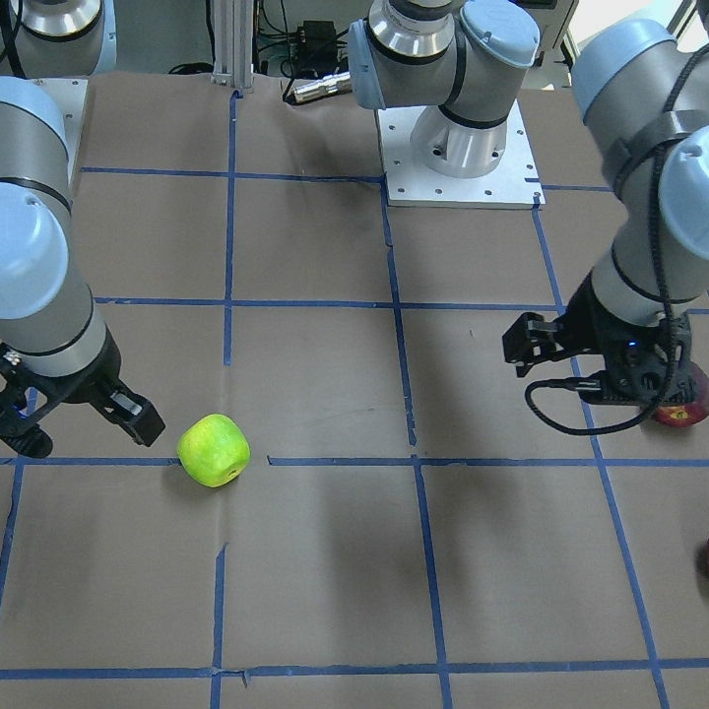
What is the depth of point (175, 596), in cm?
77.1
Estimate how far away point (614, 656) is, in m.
0.761
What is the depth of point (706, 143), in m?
0.424
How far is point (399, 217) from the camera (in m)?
1.059
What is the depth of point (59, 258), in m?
0.455
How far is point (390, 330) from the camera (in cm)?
95.8
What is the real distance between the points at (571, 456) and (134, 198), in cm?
72.5
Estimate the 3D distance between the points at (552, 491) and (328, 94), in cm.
74.5
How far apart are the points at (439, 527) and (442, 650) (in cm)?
13.9
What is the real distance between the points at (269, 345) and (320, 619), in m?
0.362
